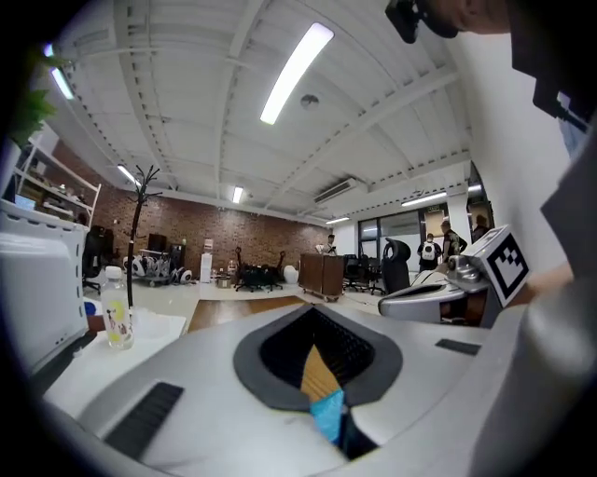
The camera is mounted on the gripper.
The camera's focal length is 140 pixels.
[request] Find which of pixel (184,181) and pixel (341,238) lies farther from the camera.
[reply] pixel (341,238)
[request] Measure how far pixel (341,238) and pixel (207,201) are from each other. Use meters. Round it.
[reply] 5.3
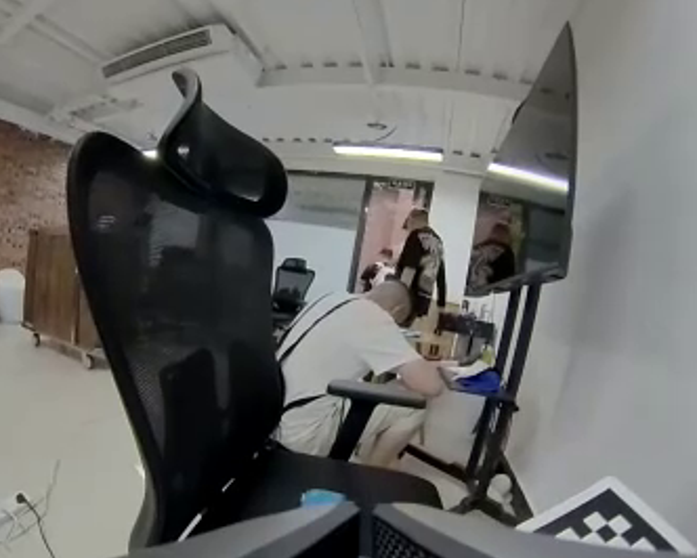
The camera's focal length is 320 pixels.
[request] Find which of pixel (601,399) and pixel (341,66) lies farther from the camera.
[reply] pixel (341,66)
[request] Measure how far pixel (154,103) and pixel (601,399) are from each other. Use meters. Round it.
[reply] 4.5
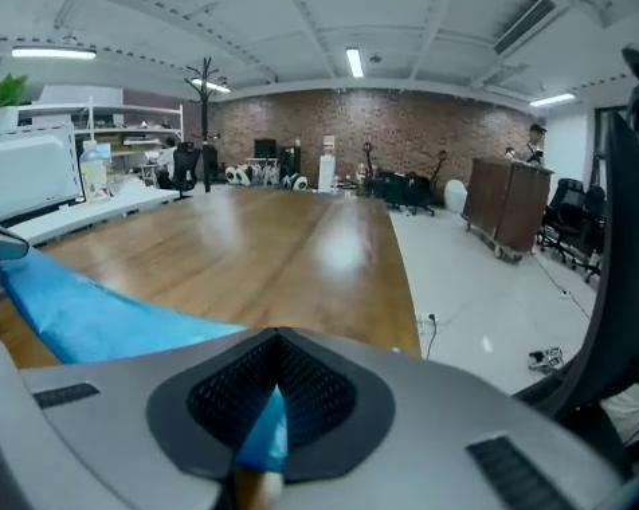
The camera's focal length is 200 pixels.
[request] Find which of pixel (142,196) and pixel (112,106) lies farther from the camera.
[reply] pixel (112,106)
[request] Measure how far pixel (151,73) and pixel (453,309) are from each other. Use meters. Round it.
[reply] 5.4
